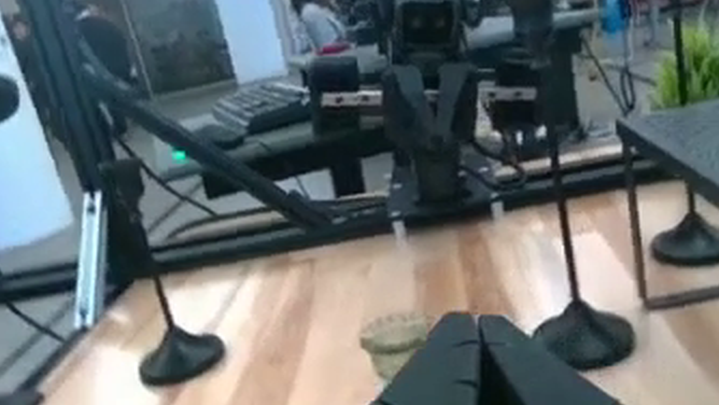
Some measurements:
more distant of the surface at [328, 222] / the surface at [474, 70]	the surface at [328, 222]
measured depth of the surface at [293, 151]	104 cm
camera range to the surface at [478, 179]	78 cm
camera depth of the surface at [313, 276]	69 cm
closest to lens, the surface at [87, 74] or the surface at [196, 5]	the surface at [87, 74]
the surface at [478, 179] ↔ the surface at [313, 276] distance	22 cm
